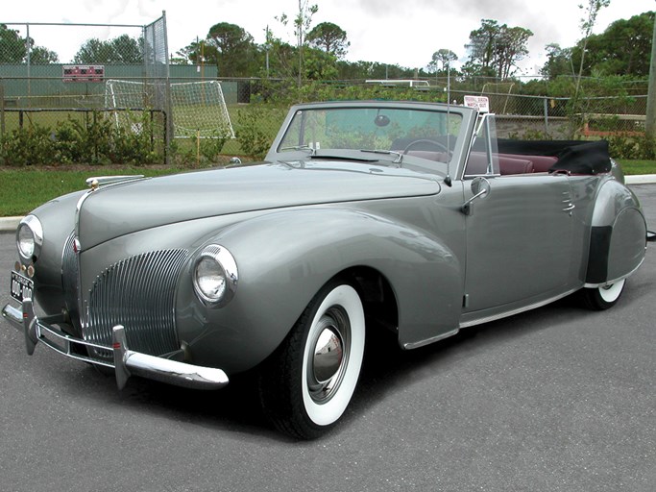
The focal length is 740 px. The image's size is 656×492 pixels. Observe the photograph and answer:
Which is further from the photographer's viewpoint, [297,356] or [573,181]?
[573,181]

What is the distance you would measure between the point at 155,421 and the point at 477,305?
5.83 ft

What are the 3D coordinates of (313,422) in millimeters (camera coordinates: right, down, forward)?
(-57, 701, 2947)

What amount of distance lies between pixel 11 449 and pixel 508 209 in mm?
2700

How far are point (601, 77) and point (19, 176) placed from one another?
42.7ft

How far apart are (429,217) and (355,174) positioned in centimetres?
42

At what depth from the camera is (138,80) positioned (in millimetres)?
14297

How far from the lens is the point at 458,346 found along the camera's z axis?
4.20 m

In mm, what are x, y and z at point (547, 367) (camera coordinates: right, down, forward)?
(1154, 637, 3887)

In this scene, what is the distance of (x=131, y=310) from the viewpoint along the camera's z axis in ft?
9.71

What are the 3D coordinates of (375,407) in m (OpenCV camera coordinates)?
(0.21, 0.72, 3.30)

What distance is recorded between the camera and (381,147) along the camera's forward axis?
417cm

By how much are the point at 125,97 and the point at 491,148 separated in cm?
1167

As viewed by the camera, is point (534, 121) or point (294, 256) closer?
point (294, 256)

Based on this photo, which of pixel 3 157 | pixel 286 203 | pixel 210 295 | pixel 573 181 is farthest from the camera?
pixel 3 157

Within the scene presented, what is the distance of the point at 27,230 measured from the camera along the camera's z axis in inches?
139

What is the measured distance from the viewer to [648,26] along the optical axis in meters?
63.8

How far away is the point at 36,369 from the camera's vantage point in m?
3.65

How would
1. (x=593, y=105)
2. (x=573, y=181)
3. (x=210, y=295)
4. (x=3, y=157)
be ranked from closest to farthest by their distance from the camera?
(x=210, y=295) → (x=573, y=181) → (x=3, y=157) → (x=593, y=105)

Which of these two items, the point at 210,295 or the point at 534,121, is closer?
the point at 210,295

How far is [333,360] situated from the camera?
10.2 ft

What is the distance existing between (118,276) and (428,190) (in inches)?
61.6

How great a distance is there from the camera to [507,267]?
4.06m
